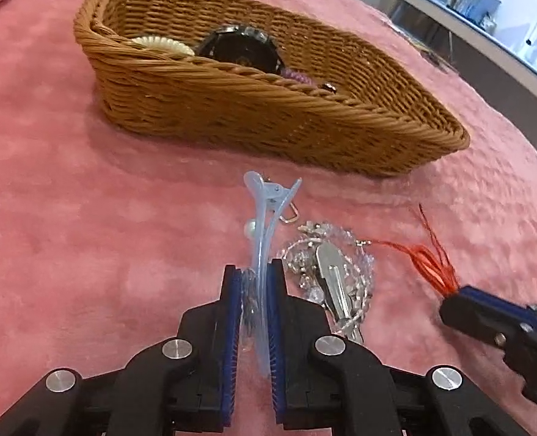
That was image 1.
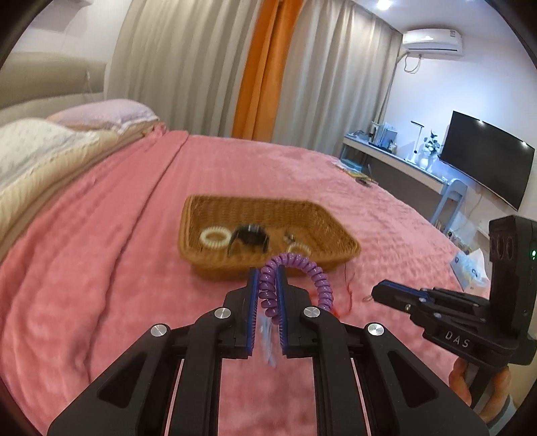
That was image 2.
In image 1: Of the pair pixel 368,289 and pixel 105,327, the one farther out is pixel 368,289.
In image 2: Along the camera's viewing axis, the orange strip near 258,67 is 1560 millimetres out.
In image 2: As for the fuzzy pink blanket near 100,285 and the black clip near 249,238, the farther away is the black clip.
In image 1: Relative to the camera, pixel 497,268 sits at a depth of 258 millimetres.
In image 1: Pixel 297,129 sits 219 millimetres from the camera.
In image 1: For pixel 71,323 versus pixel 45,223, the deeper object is pixel 45,223.
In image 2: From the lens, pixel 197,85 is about 1523 millimetres away.
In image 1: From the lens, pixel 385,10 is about 2020 millimetres away.
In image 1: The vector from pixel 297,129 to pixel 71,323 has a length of 162 millimetres.
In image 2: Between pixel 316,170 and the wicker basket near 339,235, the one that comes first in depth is the wicker basket near 339,235.
